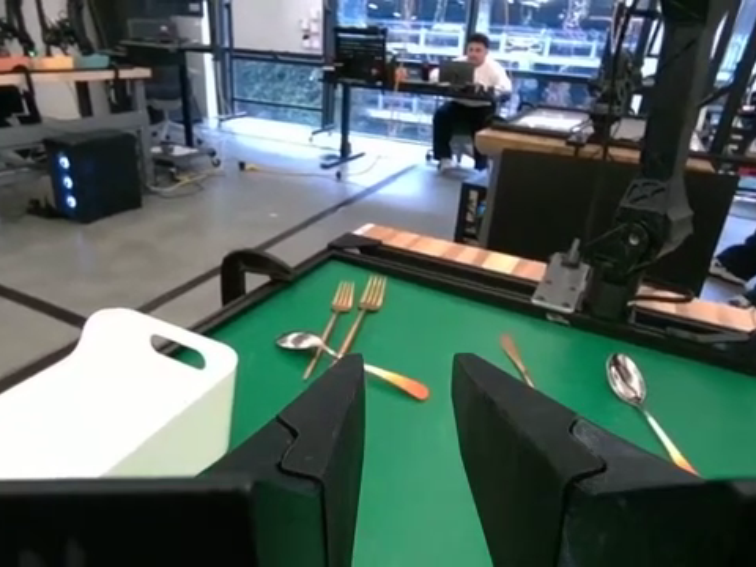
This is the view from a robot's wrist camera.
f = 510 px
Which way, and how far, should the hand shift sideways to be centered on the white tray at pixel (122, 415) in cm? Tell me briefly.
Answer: 20.6 cm to the left or so.
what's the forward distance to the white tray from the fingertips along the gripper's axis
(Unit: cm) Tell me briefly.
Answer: Around 25.4 cm to go.
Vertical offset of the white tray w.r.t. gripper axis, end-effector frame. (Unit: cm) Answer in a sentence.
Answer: You need 18.1 cm down.
